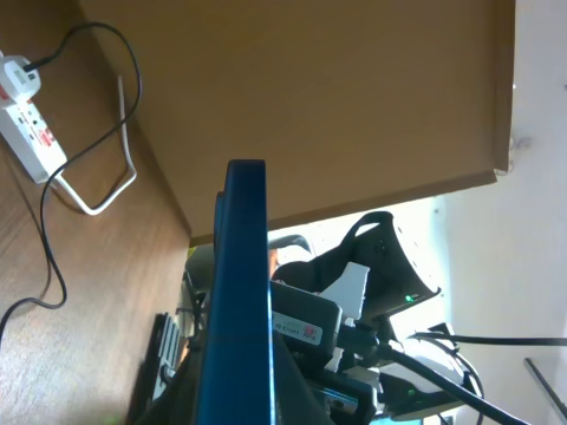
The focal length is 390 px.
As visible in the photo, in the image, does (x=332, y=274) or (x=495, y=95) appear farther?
(x=495, y=95)

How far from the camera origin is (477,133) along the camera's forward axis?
0.891 m

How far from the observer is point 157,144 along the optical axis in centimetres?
89.9

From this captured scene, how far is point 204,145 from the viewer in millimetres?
902

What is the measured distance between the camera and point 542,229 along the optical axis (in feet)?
9.855

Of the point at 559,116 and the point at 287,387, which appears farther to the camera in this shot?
the point at 559,116

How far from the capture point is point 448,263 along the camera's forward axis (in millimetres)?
3148

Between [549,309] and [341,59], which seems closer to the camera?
[341,59]

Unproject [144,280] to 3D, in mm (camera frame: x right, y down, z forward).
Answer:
(-262, 128, 702)

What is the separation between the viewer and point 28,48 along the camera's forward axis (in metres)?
0.534

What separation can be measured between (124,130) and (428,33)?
2.095 feet

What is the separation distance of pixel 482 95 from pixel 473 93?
20 mm

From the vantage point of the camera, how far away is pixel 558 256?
3.109 m

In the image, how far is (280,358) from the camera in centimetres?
7.9

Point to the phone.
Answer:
(241, 294)

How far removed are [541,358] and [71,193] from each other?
4302 mm

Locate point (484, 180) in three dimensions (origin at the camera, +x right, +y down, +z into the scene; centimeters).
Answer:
(47.4, -7.7, 95.0)

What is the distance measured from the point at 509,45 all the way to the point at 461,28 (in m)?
0.095
